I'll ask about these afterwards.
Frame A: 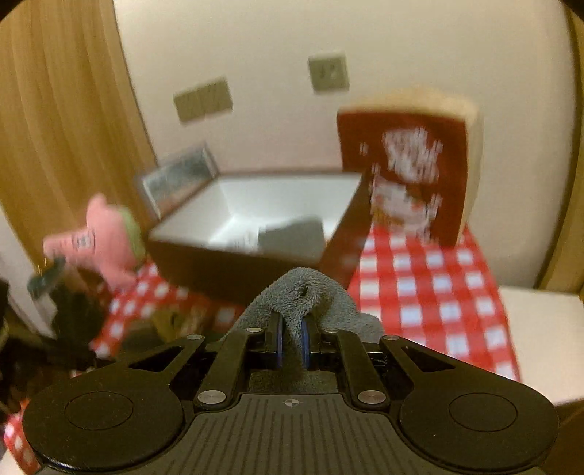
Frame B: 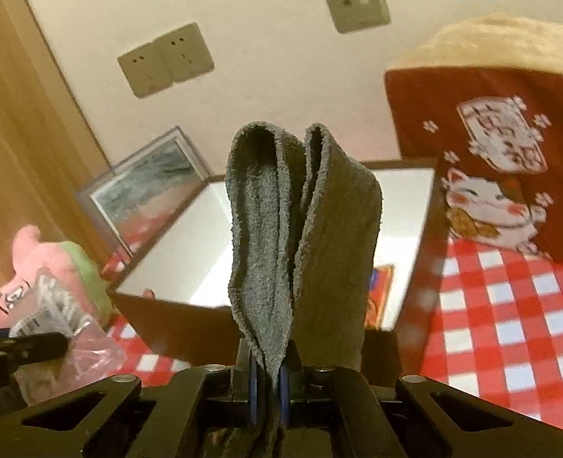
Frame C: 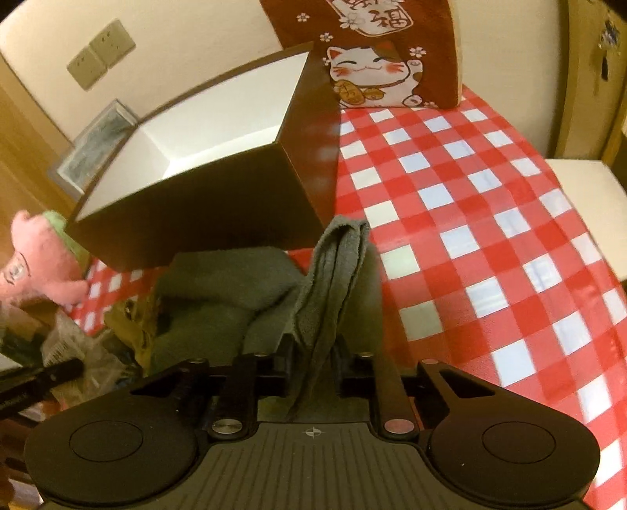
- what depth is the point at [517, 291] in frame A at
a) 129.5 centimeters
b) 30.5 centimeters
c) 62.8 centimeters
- c) 62.8 centimeters
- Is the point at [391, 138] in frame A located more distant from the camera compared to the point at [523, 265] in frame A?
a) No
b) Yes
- a) No
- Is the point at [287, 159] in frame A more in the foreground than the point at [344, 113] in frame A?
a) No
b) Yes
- a) No
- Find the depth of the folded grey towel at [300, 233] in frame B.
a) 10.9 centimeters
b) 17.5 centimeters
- a) 10.9 centimeters
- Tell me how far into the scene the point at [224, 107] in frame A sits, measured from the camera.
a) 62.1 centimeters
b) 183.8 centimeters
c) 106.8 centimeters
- a) 62.1 centimeters
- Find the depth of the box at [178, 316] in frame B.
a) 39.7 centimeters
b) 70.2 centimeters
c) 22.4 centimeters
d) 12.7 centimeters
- a) 39.7 centimeters
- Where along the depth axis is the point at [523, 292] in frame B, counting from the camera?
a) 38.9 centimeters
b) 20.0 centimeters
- a) 38.9 centimeters
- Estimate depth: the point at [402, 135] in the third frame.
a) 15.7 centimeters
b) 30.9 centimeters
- b) 30.9 centimeters
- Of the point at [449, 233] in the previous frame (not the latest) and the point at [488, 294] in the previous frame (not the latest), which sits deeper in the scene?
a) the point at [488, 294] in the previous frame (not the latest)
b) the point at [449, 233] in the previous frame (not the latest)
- b) the point at [449, 233] in the previous frame (not the latest)
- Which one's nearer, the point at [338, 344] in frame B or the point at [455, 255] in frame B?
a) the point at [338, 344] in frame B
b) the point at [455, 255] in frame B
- a) the point at [338, 344] in frame B
